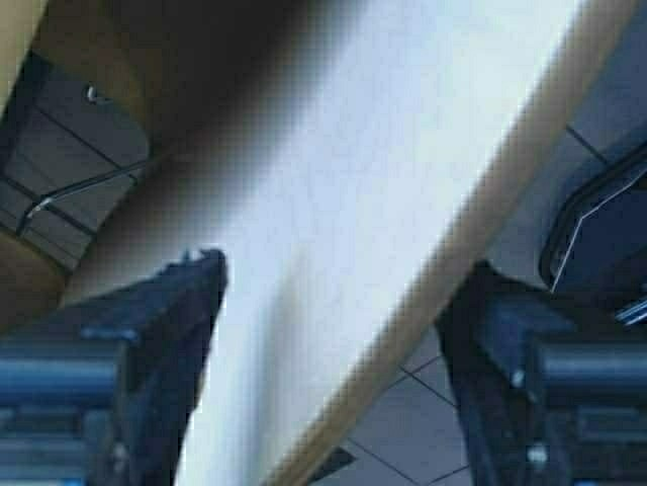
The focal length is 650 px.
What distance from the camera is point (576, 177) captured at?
998mm

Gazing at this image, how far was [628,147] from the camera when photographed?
94.1 cm

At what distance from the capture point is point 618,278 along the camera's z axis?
3.568 ft

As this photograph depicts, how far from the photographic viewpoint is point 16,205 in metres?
1.153

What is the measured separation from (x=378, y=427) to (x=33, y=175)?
85.2cm

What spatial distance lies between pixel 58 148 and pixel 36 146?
0.112ft

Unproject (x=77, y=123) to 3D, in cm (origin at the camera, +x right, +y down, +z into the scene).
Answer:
(-42.8, -16.4, 102.1)

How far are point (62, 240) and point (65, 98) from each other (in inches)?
12.83

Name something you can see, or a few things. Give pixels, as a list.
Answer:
- backrest (475, 224)

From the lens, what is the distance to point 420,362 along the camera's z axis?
128.0 cm

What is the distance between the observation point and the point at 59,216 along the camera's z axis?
1.161m

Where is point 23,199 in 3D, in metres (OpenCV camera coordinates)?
(-0.573, -0.049, 1.143)

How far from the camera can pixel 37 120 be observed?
1033 millimetres

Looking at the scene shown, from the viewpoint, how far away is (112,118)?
3.331 ft

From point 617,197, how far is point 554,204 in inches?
3.64
